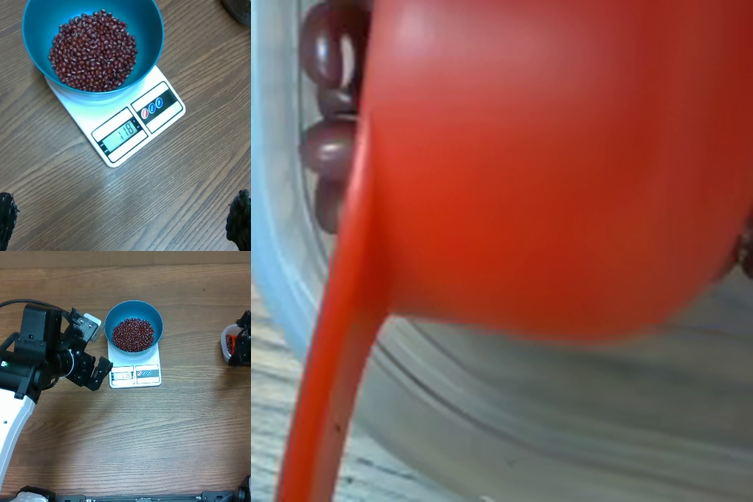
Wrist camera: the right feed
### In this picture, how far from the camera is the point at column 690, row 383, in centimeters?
Approx. 16.7 centimeters.

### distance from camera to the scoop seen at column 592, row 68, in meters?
Approx. 0.090 meters.

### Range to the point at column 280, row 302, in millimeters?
Approx. 163 millimeters.

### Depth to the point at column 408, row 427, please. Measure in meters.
Approx. 0.175 meters.

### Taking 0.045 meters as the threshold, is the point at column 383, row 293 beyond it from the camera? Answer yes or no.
Yes.

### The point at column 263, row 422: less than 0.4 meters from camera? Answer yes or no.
Yes.

